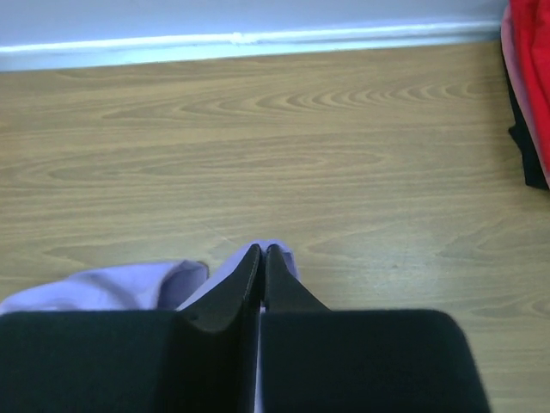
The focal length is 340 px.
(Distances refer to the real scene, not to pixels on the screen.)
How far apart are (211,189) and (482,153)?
299 mm

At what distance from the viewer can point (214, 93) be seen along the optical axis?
0.402 meters

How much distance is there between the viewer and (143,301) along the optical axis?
0.342 m

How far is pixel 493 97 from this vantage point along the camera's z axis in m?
0.374

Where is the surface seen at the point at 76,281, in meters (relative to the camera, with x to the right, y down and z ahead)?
(-0.215, 0.078, 0.356)

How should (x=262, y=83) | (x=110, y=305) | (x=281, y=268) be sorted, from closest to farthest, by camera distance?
(x=281, y=268)
(x=110, y=305)
(x=262, y=83)

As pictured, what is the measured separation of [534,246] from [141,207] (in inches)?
16.50

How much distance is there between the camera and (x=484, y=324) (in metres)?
0.328

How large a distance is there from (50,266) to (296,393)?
43.5cm

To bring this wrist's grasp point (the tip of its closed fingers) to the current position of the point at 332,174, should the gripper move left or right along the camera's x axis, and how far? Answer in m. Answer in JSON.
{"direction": "right", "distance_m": 0.066}

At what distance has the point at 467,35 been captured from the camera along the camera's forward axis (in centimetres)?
39.1

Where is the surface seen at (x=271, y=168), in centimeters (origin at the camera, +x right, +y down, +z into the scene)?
(-0.7, -4.5, 37.8)

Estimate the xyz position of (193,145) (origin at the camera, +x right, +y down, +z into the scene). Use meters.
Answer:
(-0.097, -0.072, 0.391)

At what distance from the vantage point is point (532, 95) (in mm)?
312

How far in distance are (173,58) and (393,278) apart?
36.5 centimetres

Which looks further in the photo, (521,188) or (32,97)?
(32,97)

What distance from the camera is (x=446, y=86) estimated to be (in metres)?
0.381

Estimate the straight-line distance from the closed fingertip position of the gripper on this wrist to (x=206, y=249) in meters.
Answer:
0.229

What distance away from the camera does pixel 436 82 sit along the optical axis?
1.256 ft

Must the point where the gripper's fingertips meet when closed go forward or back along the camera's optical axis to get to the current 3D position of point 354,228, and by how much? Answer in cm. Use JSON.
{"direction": "forward", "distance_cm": 20.8}

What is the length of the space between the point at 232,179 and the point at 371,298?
195mm

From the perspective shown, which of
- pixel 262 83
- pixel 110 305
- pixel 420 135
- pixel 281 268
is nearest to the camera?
pixel 281 268

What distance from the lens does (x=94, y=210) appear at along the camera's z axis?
0.385m

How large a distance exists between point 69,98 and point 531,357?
23.01 inches

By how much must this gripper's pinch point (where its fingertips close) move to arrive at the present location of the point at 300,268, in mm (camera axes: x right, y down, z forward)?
(30, 44, 204)

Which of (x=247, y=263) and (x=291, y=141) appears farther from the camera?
(x=291, y=141)
